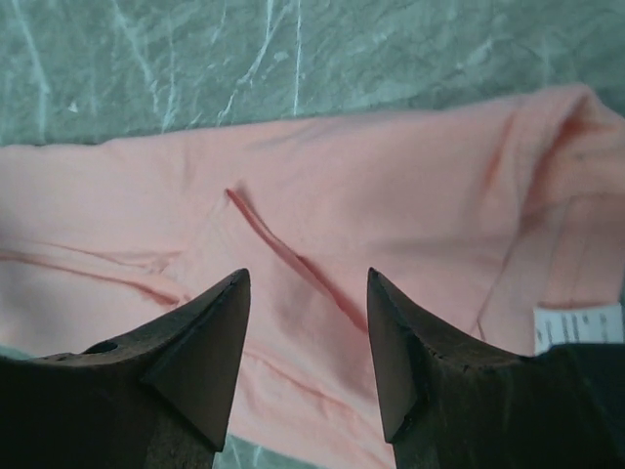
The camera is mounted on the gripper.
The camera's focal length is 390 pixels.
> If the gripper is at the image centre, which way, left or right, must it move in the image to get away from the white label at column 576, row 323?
left
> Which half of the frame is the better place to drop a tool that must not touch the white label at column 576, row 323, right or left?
left
